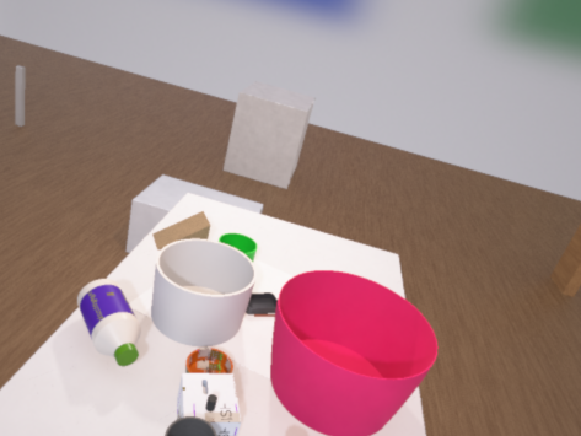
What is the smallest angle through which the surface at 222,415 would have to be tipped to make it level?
about 1°
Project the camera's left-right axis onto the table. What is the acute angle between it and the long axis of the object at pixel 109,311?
about 55°
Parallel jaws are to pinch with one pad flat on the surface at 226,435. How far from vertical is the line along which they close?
about 90°
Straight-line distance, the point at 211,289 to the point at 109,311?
about 9 inches
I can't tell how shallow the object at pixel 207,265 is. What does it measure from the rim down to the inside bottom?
about 4 inches
